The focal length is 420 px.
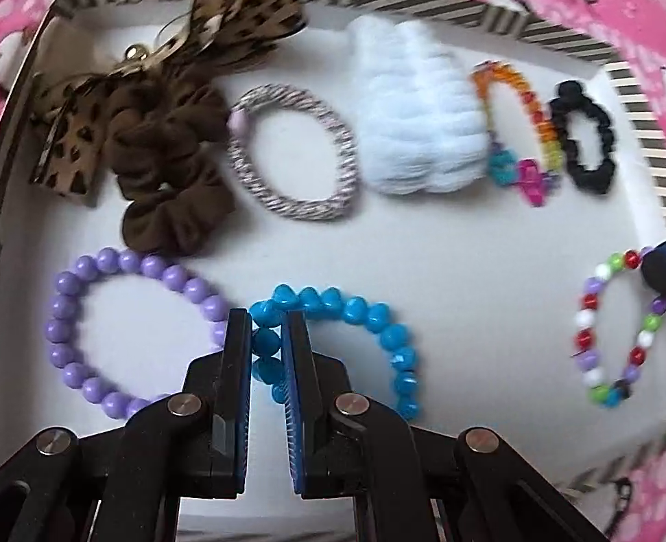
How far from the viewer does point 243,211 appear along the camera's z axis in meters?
0.159

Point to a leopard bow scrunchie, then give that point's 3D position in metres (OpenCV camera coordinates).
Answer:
(159, 104), at (-0.066, -0.064, 0.144)

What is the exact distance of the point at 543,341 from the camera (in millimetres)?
172

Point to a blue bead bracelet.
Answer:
[350, 331]

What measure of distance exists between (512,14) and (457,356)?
177mm

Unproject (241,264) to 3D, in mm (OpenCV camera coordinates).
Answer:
(-34, -2, 154)

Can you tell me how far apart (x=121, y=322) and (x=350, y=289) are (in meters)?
0.086

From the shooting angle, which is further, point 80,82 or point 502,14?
point 502,14

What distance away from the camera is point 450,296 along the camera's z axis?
6.62 inches

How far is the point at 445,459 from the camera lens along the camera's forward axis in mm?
73

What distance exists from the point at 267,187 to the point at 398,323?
72 mm

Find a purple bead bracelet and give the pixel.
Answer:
(125, 331)

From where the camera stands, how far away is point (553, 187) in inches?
7.72

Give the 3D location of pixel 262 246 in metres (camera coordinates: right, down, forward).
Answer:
(-0.026, -0.009, 0.157)

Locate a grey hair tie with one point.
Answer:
[295,152]

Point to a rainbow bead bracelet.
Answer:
[521,132]

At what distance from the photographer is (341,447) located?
0.075 m

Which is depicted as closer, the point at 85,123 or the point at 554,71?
the point at 85,123

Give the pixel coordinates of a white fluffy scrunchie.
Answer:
(418,118)

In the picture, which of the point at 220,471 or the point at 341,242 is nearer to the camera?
the point at 220,471

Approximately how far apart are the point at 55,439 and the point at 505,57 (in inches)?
10.46

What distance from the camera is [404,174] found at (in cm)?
15.5

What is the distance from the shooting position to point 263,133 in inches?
6.67
